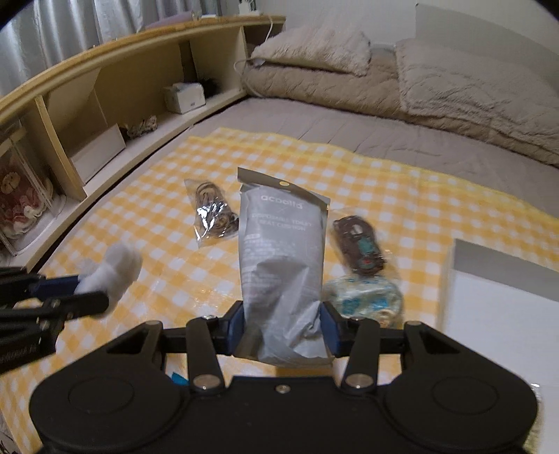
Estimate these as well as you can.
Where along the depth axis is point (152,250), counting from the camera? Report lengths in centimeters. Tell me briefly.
33.9 centimeters from the camera.
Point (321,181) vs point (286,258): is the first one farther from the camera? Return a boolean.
true
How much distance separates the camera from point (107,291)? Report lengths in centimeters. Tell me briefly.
Maybe 14.8 centimeters.
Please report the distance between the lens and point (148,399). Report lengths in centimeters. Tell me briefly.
It's 4.4 centimeters away.
